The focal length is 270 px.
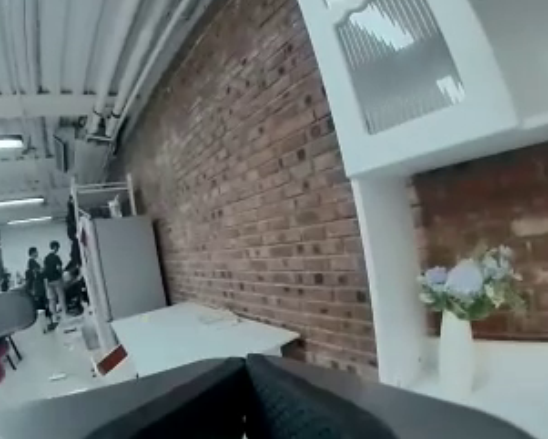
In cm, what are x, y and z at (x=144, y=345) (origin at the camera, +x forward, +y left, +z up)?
(116.0, 61.0, -60.6)

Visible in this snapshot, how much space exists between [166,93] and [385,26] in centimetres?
187.7

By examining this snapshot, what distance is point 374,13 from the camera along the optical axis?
1.374 feet

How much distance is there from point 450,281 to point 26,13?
2.594 metres

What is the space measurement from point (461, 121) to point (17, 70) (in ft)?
9.813

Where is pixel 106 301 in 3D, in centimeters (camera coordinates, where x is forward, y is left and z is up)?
(185.3, 128.6, -64.1)

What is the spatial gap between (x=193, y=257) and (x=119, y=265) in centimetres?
70.2

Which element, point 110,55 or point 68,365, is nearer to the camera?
point 110,55

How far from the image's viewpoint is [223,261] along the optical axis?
1531mm

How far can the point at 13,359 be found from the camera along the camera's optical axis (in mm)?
2374

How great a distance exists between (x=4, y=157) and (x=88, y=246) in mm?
2718

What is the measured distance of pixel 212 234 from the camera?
1583 millimetres

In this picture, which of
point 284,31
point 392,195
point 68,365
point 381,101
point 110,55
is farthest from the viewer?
point 68,365

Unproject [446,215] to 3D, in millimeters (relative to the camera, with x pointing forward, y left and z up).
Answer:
(664, -453, 9)

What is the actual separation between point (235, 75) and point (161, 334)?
1.367m

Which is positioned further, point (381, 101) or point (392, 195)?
point (392, 195)

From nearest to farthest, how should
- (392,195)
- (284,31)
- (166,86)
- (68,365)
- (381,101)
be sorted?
(381,101) < (392,195) < (284,31) < (166,86) < (68,365)

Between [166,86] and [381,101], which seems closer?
[381,101]

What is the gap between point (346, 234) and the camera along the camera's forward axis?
91.0 centimetres

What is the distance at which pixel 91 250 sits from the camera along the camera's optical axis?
1916mm

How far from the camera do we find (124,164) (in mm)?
3028

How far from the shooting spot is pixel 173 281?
218.7 centimetres

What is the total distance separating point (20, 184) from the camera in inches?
145.32
